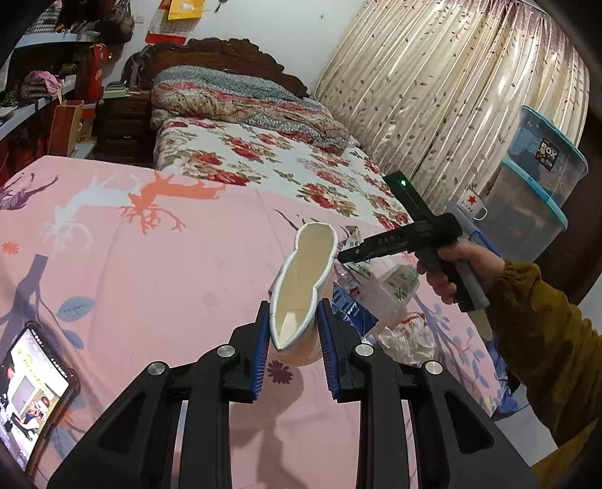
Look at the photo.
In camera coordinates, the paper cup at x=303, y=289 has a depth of 12.1cm.
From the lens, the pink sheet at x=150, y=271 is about 22.3cm away.
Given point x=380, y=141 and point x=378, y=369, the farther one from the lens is point x=380, y=141.
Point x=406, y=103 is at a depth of 134.8cm.
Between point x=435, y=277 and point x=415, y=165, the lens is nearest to point x=435, y=277.
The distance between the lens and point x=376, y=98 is 152.2cm.
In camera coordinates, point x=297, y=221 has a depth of 45.7cm.
